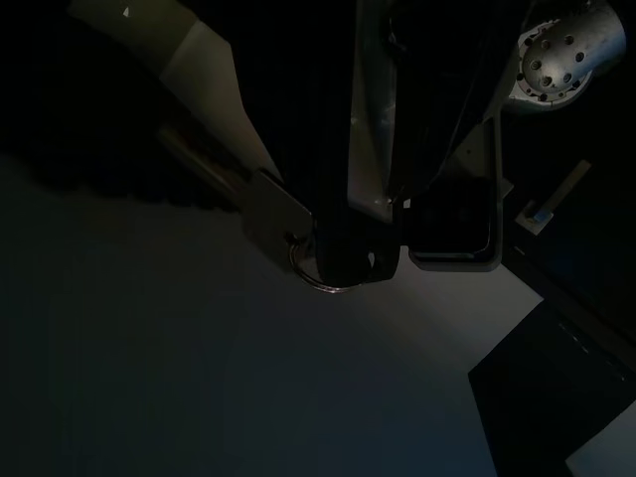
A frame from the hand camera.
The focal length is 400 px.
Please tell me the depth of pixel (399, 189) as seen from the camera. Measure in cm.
10.1 cm or so.
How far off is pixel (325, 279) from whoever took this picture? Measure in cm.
11.3 cm from the camera.
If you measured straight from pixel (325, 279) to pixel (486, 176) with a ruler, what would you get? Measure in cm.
It comes to 11.8 cm.
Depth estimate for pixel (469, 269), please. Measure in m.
Around 0.193 m.
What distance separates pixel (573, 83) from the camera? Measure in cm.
The camera is 34.5 cm from pixel (573, 83).
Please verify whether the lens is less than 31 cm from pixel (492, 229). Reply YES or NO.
YES.
